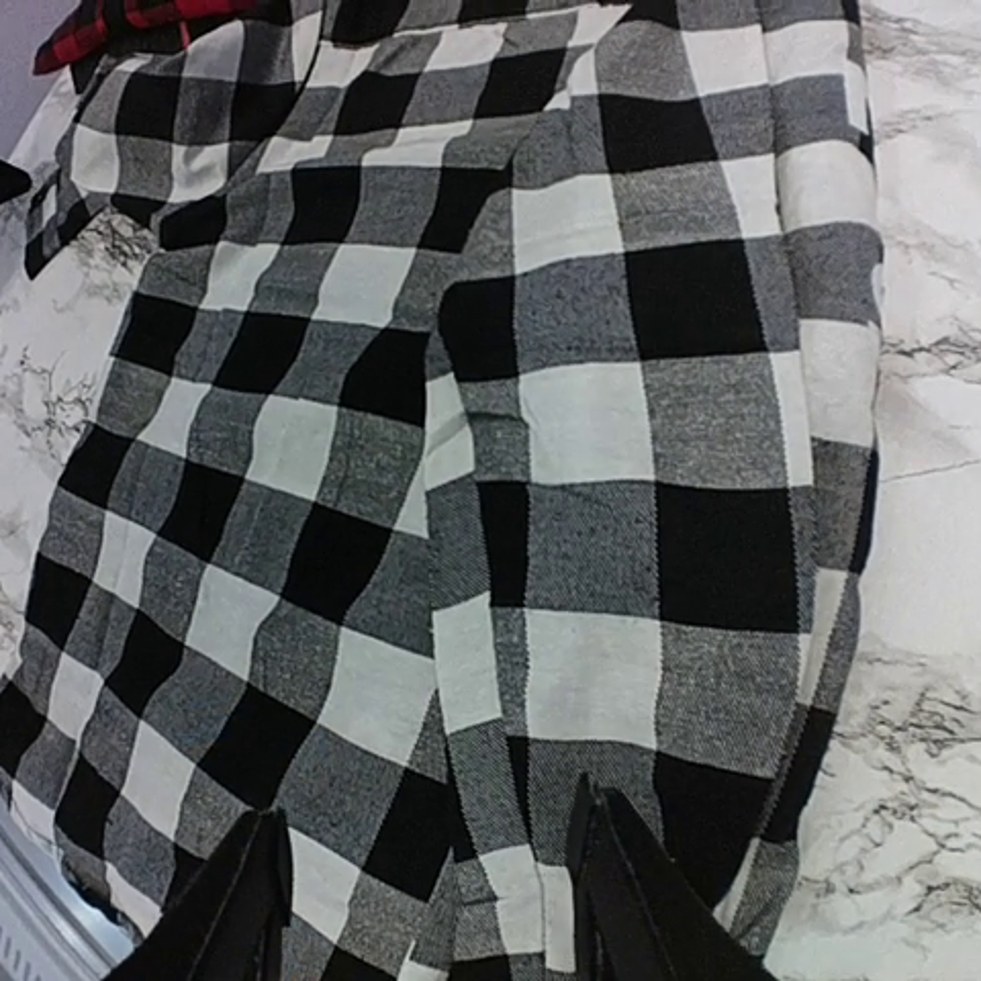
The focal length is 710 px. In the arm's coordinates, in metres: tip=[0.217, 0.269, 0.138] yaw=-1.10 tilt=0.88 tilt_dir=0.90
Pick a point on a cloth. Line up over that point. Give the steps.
Cloth: pixel (464, 495)
Where the gripper would land: (595, 766)
Error right in the image ≈ -0.033 m
Error up in the image ≈ 0.089 m
Image right, in the arm's axes = (cos(yaw), sin(yaw)) = (cos(-1.10), sin(-1.10)) = (0.454, -0.891)
Image up, in the arm's axes = (-sin(yaw), cos(yaw)) = (0.891, 0.454)
Move = error right · image right + error up · image up = -0.033 · (0.454, -0.891) + 0.089 · (0.891, 0.454) = (0.064, 0.070) m
Target = tip + move = (0.217, 0.269) + (0.064, 0.070) = (0.281, 0.339) m
Length of the move = √(0.064² + 0.070²) = 0.095 m
Already lined up (within 0.02 m)? 0.095 ≥ 0.02, so no
